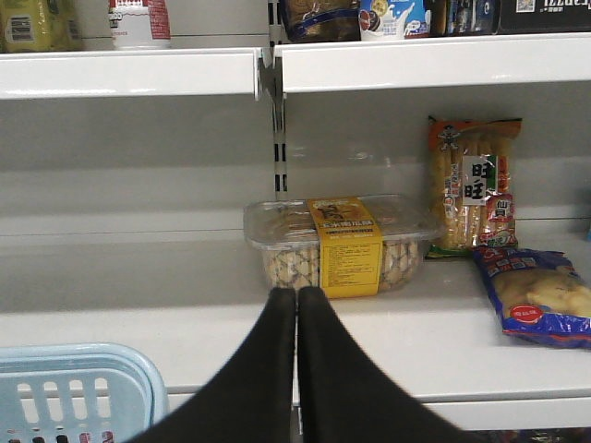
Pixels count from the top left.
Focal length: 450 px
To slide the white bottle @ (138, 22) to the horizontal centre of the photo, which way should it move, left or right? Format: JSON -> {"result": "right"}
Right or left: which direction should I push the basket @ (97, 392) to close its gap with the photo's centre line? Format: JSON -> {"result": "right"}
